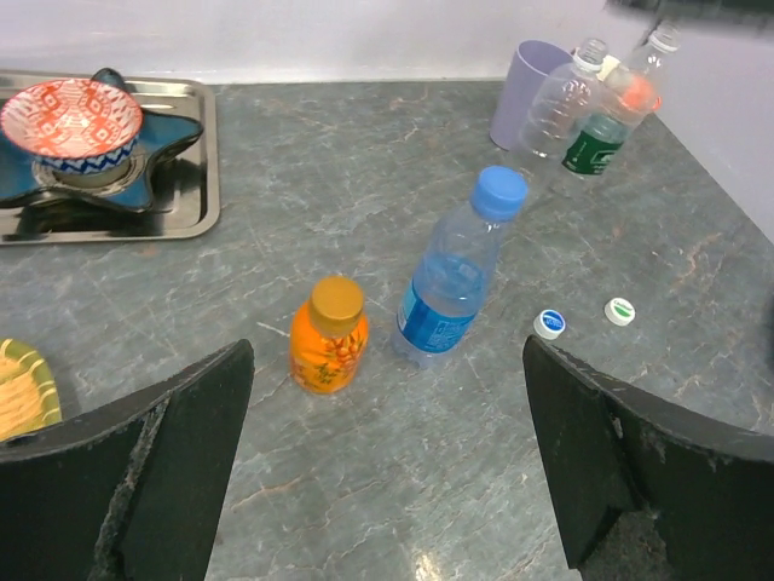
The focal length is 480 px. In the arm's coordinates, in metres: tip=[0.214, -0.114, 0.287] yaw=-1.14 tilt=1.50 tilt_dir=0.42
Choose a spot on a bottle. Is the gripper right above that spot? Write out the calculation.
Bottle: pixel (444, 297)
Going straight down, the gripper lands at: (316, 517)
Offset right in the image: about 0.073 m
Offset up in the image: about 0.133 m
Image right, in the arm's axes = (cos(yaw), sin(yaw)) = (cos(-1.14), sin(-1.14)) = (0.418, -0.909)
Image up, in the arm's axes = (-sin(yaw), cos(yaw)) = (0.909, 0.418)
Move = offset right * image right + offset up * image up = 0.073 * (0.418, -0.909) + 0.133 * (0.909, 0.418) = (0.151, -0.011) m
Goal = tip + move = (0.214, -0.114) + (0.151, -0.011) = (0.365, -0.125) m
Distance to move = sqrt(0.151^2 + (-0.011)^2) = 0.151 m
Lined up (within 0.02 m)? 0.151 >= 0.02, so no
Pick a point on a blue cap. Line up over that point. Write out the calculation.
Blue cap: pixel (498, 196)
Going straight down, the gripper lands at: (316, 517)
Offset right in the image: about 0.078 m
Offset up in the image: about 0.144 m
Image right, in the arm's axes = (cos(yaw), sin(yaw)) = (cos(-1.14), sin(-1.14)) = (0.418, -0.909)
Image up, in the arm's axes = (-sin(yaw), cos(yaw)) = (0.909, 0.418)
Move = offset right * image right + offset up * image up = 0.078 * (0.418, -0.909) + 0.144 * (0.909, 0.418) = (0.163, -0.011) m
Goal = tip + move = (0.214, -0.114) + (0.163, -0.011) = (0.377, -0.125) m
Distance to move = sqrt(0.163^2 + (-0.011)^2) = 0.163 m
Lined up to begin with (within 0.02 m)? 0.163 >= 0.02, so no
